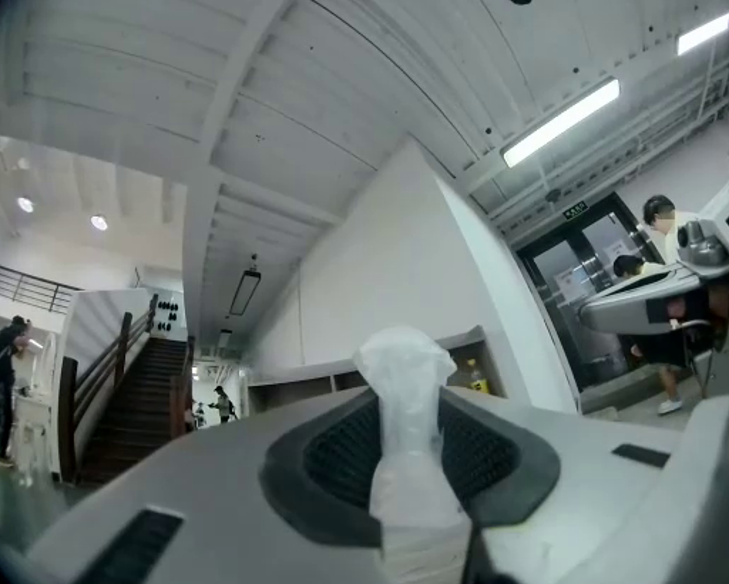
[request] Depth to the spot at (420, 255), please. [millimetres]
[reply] 1191 mm, roughly.
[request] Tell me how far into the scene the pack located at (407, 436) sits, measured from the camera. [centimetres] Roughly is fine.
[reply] 9 cm.
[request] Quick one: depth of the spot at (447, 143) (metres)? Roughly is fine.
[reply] It's roughly 1.51 m from the lens.
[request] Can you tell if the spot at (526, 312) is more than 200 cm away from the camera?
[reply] no
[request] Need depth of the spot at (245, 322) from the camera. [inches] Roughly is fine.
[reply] Approximately 153 in.
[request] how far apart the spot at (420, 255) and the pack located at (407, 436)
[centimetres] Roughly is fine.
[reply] Best guess: 117 cm.
